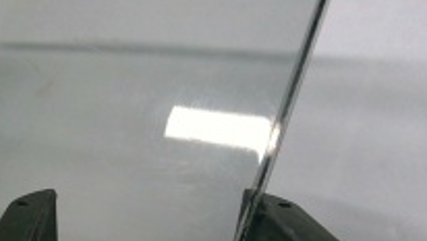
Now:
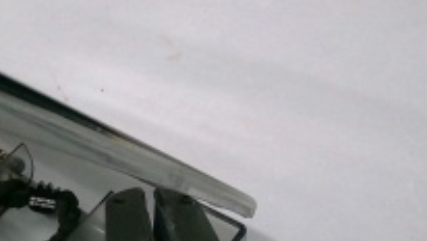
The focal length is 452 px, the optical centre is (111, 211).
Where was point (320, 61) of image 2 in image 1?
[222, 37]
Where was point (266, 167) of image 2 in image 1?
out of view
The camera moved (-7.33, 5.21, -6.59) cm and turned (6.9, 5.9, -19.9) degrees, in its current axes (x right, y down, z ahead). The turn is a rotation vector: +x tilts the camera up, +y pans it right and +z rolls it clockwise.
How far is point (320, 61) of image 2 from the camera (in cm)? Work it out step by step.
Match in image 1: (222, 37)
Lens distortion: small
Corrected for the turn = (222, 37) rotated by (-6.9, -5.9, 19.9) degrees = (212, 136)
Parallax in x = 212 - 320 = -108 px
Pixels from centre = 212 - 111 = 101 px
Depth = (focal length * move right - pixels from centre * move ahead) / parallax = (452 * (-7.33) - 101 * (-6.59)) / (-108) = (-3313.16 - (-665.59)) / (-108) = -2647.57 / (-108) = 24.5 cm
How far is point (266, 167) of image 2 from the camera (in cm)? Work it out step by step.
Match in image 1: out of view, so can't triangulate
Depth ≈ 21.0 cm
